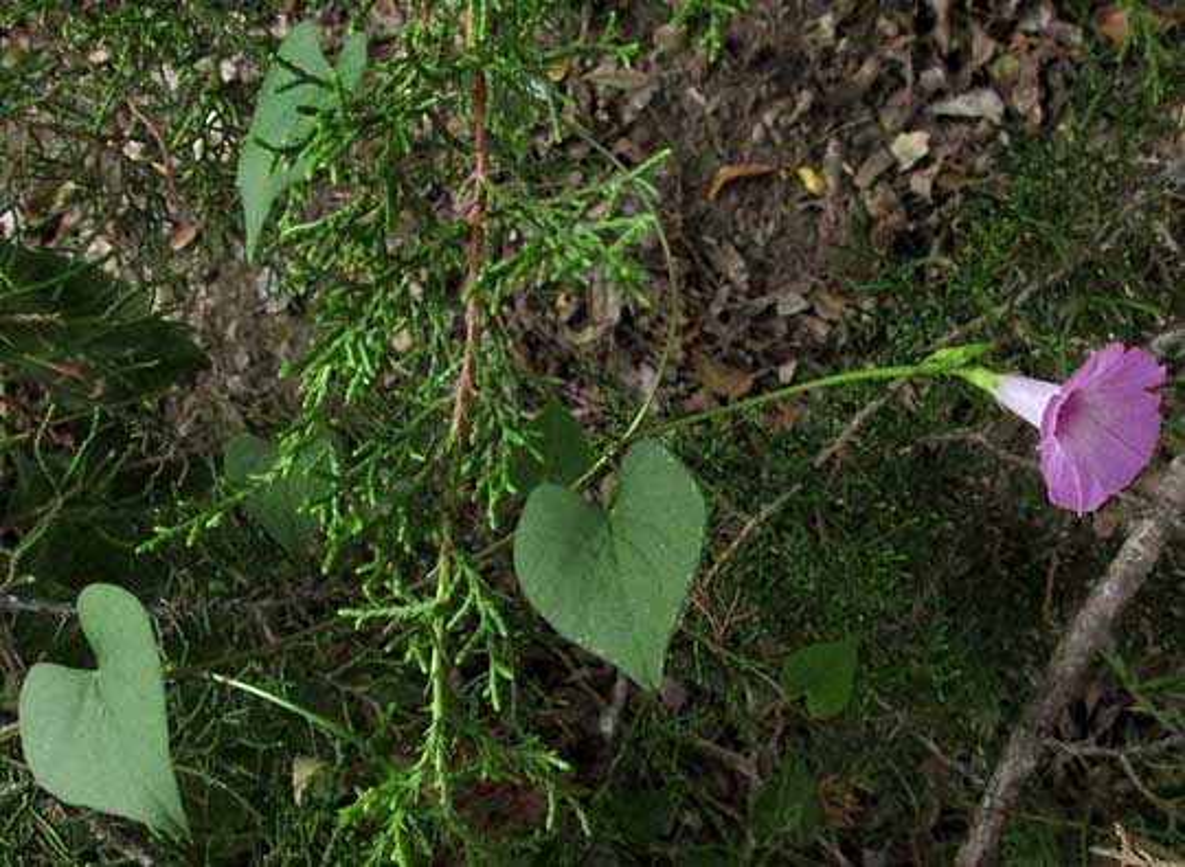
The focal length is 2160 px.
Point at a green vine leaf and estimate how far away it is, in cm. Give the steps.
Location: (106, 718)
Endpoints: (91, 584), (117, 815)
Apparent size = √((117 - 91)² + (815 - 584)²) = 232 px
Physical size ≈ 5.8 cm
Distance from the camera = focal length × physical size / apparent size = 2160 × 5.8 / 232 = 54.0 cm
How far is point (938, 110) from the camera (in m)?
1.080
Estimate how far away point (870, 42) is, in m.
1.089
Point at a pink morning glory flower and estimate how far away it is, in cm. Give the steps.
Location: (1089, 422)
Endpoints: (966, 378), (1159, 420)
Apparent size = √((1159 - 966)² + (420 - 378)²) = 198 px
Physical size ≈ 4.9 cm
Distance from the camera = focal length × physical size / apparent size = 2160 × 4.9 / 198 = 53.5 cm
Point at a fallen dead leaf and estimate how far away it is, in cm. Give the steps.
Location: (973, 106)
Endpoints: (931, 106), (1003, 104)
Apparent size = √((1003 - 931)² + (106 - 104)²) = 72 px
Physical size ≈ 3.6 cm
Distance from the camera = focal length × physical size / apparent size = 2160 × 3.6 / 72 = 108.0 cm
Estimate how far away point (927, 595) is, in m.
0.794
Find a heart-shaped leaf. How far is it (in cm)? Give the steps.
Location: (615, 560)
Endpoints: (589, 648), (650, 442)
Apparent size = √((650 - 589)² + (648 - 442)²) = 215 px
Physical size ≈ 5.1 cm
Distance from the camera = focal length × physical size / apparent size = 2160 × 5.1 / 215 = 51.2 cm
